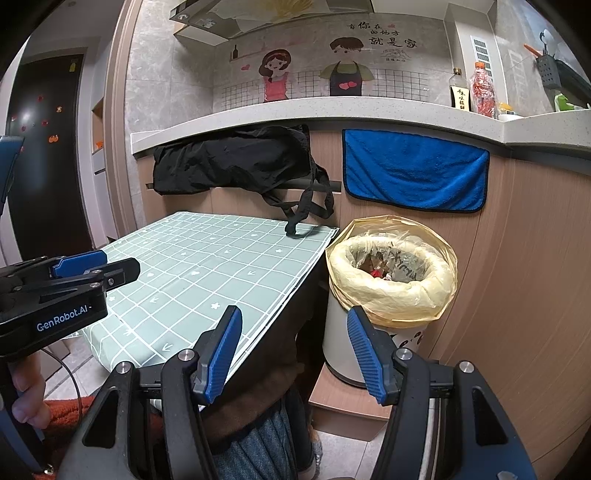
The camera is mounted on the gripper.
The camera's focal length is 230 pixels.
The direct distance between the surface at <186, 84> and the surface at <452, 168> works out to 135.2 cm.
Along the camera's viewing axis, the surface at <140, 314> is 28.2 cm out.
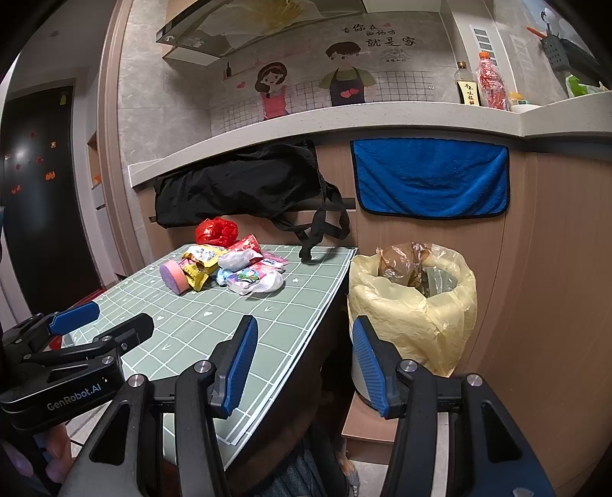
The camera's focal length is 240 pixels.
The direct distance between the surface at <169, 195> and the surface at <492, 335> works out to 113.0 cm.
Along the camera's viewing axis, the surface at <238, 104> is 108.2 cm out.
